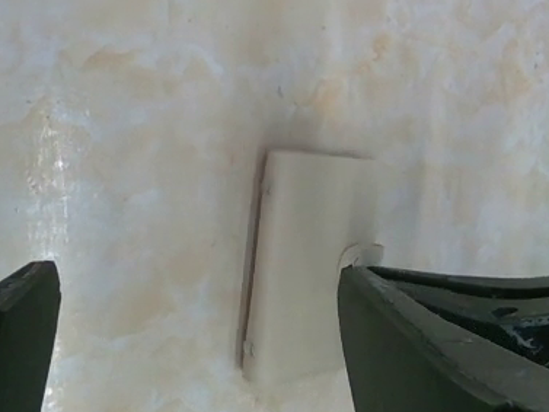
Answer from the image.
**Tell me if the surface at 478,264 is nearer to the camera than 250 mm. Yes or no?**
no

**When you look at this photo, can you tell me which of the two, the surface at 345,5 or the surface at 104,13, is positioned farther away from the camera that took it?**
the surface at 345,5

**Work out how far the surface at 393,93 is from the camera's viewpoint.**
approx. 341 mm

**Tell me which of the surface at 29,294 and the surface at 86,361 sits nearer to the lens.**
the surface at 29,294

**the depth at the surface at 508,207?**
approx. 434 mm

